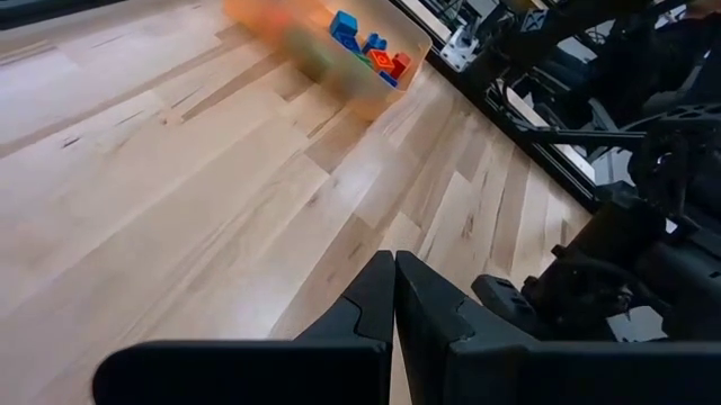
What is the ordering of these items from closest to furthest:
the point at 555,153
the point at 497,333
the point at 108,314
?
1. the point at 497,333
2. the point at 108,314
3. the point at 555,153

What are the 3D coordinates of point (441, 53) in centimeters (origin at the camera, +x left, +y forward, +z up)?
(-14.0, 65.1, 27.3)

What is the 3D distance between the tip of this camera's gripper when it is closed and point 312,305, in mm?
223

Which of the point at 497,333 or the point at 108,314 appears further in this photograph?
the point at 108,314

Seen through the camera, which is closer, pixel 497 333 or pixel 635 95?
pixel 497 333

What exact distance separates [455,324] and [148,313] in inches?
9.99

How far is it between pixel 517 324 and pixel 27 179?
376 millimetres

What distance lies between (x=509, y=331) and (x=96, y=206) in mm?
299

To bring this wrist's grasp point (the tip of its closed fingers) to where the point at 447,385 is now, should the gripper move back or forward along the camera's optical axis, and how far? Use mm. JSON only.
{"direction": "back", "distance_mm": 49}

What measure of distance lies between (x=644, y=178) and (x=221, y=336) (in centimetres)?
35.2

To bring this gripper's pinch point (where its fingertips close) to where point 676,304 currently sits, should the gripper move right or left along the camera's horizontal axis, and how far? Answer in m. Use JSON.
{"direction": "right", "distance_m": 0.202}

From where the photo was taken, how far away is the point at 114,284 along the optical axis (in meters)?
0.247

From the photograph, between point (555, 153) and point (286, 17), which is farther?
point (555, 153)

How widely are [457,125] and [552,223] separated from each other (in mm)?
227

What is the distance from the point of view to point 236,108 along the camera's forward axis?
1.230 feet

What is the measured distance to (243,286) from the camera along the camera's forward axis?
11.54 inches

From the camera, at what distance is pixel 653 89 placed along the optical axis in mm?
1559

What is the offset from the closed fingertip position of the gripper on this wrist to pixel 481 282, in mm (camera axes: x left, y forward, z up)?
(-98, 222, -51)

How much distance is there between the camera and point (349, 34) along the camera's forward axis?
20.26 inches

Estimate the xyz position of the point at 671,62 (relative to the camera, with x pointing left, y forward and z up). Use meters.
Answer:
(-1.270, 1.485, 0.590)

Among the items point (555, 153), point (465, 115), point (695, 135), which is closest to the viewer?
point (695, 135)

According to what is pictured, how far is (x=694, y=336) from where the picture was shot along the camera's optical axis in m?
0.235

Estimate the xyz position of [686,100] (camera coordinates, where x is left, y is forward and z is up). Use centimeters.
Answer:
(-27.2, 30.4, 8.9)

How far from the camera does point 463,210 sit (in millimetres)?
495

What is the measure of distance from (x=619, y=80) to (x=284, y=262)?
1881mm

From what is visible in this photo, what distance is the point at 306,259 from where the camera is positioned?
0.335 meters

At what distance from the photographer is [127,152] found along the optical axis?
0.969ft
